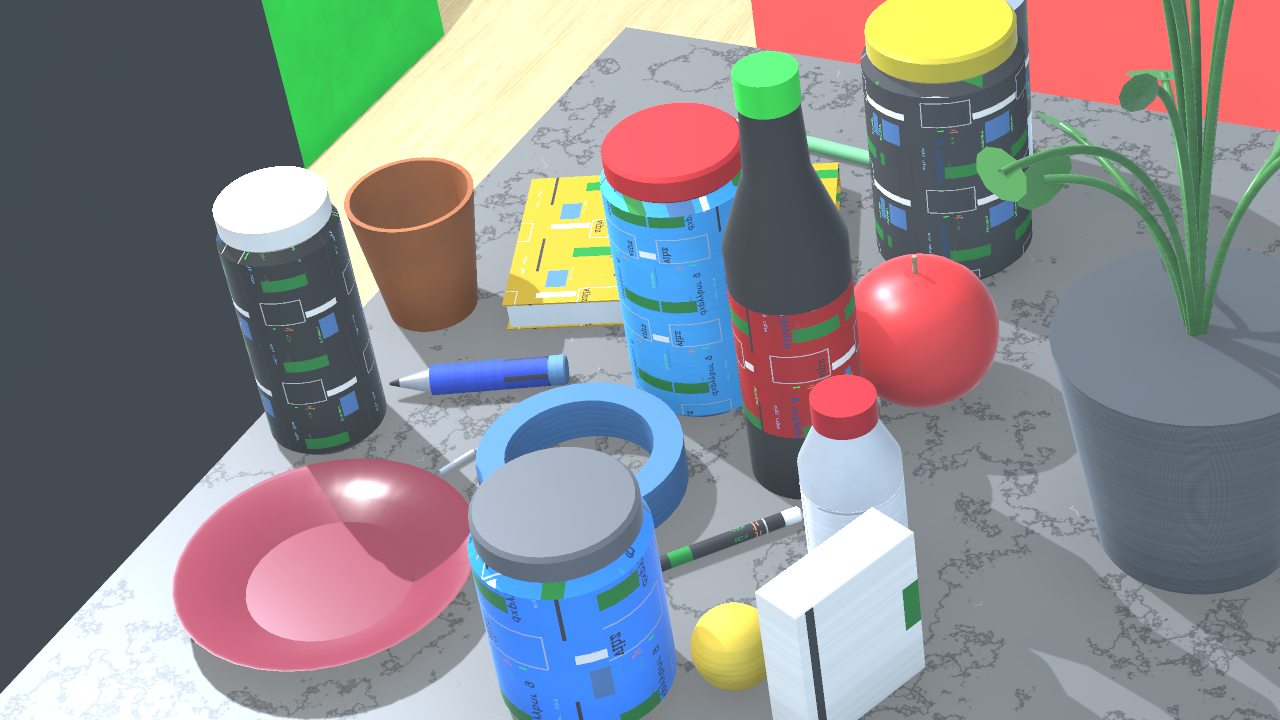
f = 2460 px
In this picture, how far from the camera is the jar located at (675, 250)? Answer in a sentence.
It's 1.21 meters away.
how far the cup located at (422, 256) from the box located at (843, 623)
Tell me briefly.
About 0.38 meters apart.
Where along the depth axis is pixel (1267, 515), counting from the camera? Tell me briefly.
Roughly 1.10 meters from the viewpoint.
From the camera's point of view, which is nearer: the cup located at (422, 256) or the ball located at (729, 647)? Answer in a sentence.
The nearer one is the ball.
